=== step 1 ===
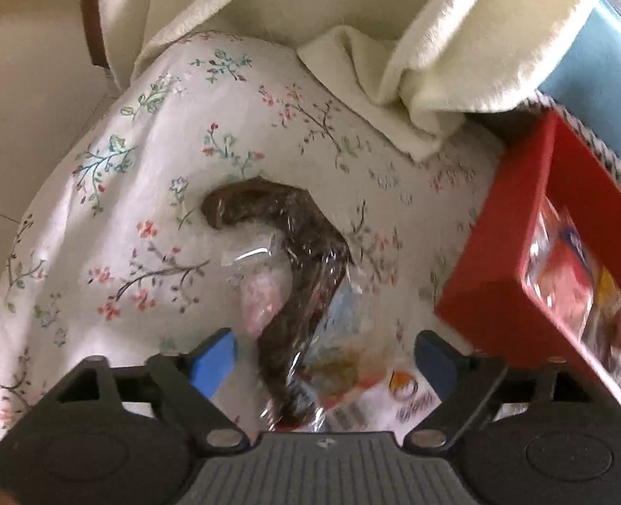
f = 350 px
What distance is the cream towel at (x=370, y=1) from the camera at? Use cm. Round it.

19 cm

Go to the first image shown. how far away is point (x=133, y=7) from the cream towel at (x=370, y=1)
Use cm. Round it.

20 cm

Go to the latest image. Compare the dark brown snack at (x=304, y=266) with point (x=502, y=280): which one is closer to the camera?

point (x=502, y=280)

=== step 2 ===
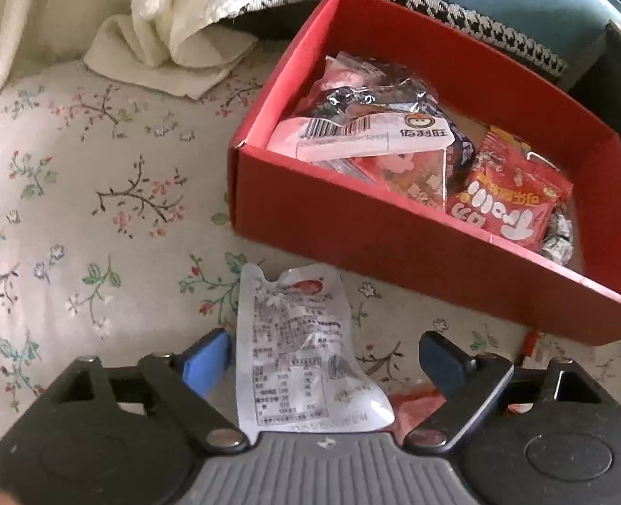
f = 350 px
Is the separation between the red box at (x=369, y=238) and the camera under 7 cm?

nope

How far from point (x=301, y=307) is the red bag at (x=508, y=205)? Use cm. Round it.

15 cm

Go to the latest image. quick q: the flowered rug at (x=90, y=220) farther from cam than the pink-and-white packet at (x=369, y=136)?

yep

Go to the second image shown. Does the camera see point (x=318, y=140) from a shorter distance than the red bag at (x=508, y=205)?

yep

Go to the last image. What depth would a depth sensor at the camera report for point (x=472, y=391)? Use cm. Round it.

7 cm

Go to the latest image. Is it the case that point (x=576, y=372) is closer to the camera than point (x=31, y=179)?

yep

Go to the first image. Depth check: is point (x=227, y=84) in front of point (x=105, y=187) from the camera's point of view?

nope

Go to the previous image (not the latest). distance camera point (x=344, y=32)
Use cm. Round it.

22 cm

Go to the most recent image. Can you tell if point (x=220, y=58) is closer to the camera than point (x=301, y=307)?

nope

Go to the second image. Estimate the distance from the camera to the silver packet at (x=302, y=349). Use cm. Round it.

15 cm

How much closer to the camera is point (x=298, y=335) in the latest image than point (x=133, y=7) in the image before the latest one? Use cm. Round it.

6 cm

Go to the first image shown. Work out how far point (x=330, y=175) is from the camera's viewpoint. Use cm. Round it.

21 cm

